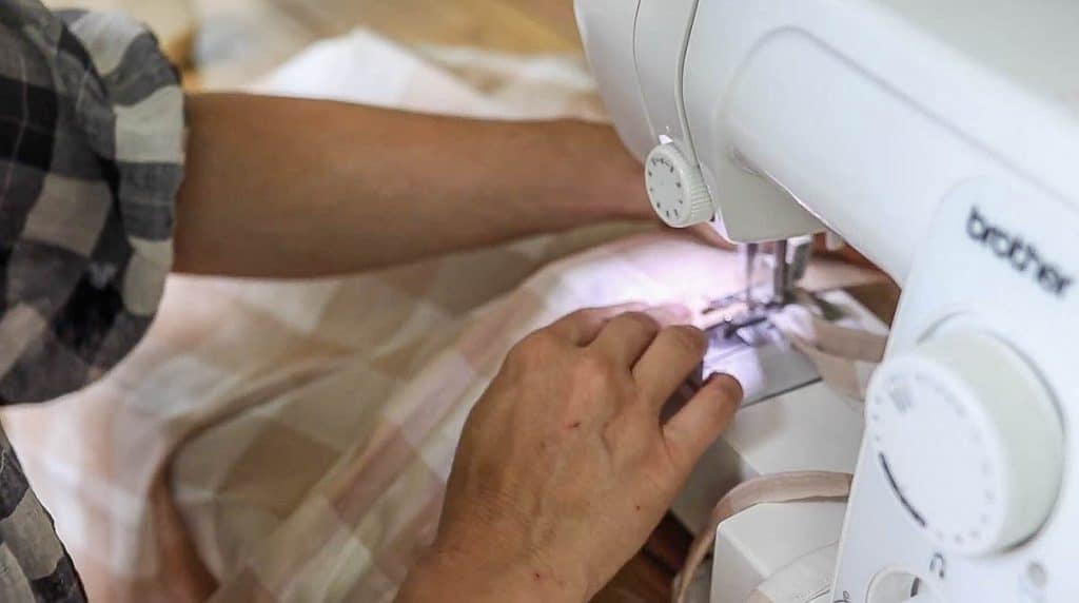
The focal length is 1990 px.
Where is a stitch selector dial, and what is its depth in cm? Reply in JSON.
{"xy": [967, 442], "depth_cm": 43.4}
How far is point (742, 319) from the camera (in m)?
0.611
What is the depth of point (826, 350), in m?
0.603
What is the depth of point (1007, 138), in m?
0.428
